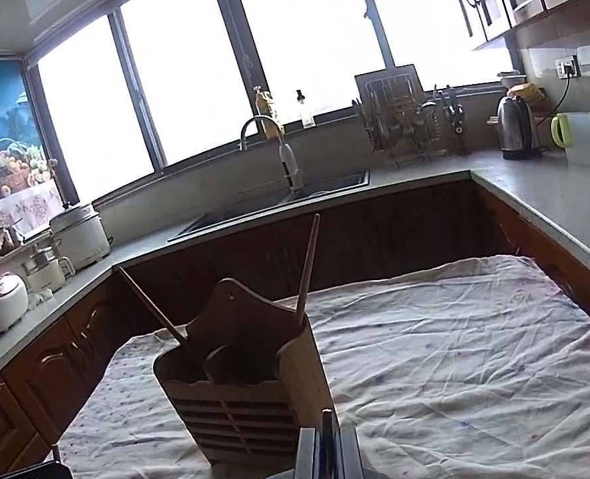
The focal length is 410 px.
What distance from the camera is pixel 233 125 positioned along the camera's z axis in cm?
214.9

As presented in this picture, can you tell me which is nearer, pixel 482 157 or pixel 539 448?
pixel 539 448

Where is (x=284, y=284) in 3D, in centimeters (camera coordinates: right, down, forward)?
(-3.8, 16.7, 152.4)

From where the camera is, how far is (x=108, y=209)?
2.251 meters

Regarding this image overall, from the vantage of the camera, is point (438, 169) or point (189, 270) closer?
point (438, 169)

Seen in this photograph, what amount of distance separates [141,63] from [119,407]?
2113mm

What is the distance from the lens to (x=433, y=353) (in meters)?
0.472

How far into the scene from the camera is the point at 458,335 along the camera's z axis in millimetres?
494

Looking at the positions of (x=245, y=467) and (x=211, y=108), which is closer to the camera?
(x=245, y=467)

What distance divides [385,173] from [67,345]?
1.345 metres

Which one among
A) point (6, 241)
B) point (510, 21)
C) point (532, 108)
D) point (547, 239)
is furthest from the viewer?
point (6, 241)

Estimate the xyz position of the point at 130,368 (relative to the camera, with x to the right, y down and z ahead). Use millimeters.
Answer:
(-314, 229, 704)

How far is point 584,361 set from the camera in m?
0.354

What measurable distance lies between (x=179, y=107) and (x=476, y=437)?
2229mm

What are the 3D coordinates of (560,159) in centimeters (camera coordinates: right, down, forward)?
(85.9, -31.4, 114.6)

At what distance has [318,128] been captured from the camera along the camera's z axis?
187.7 cm

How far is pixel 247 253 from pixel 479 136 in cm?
110.1

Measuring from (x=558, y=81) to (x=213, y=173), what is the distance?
5.473 feet

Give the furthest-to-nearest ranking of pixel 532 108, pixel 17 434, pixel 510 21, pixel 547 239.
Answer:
pixel 532 108 > pixel 510 21 > pixel 17 434 > pixel 547 239

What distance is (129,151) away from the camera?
2271 mm

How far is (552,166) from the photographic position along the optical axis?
1063mm

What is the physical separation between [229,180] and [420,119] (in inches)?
37.83

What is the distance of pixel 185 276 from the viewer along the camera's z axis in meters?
1.572
